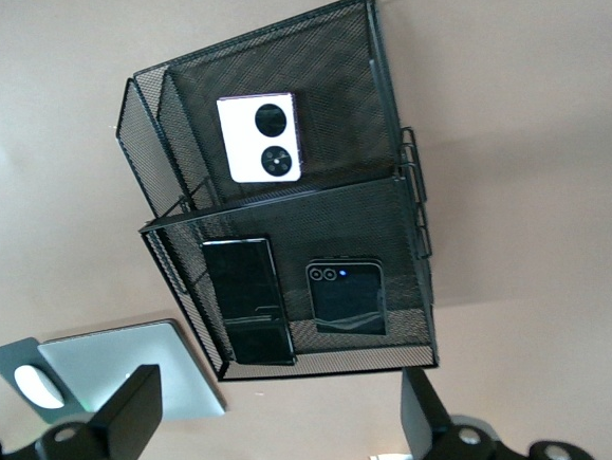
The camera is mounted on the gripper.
The point at (511, 299) — depth, in centimeters? No need to be exact. Leave out the unit.
Answer: 51
How far does the point at (17, 289) lie from the point of view of this shot, in centimeters? No need to be exact. Leave out the unit.
Answer: 71
Give me the difference in range between the point at (537, 404) and the point at (539, 85), the first being farther. [centimeters] No need to be exact. Leave out the unit.
Answer: 18
how far away is the point at (303, 335) from the camera in this shot
[centimeters] No need to be exact. Leave out the unit.
Answer: 45
Find the real distance, not the image one, between the point at (303, 335) and the point at (596, 237). [centimeters] No need to be exact. Leave out the unit.
Answer: 35
If I'm looking through this camera, how far away is the point at (313, 85), in centimeters? No need to be exact. Leave out the unit.
Answer: 44
Give me the depth of the point at (596, 237). [centimeters] No need to be exact. Leave out the unit.
Answer: 45
In three-dimensional space, how far apart are the point at (17, 289) and the point at (511, 299), in centimeters? No need to be exact. Leave out the unit.
Answer: 78
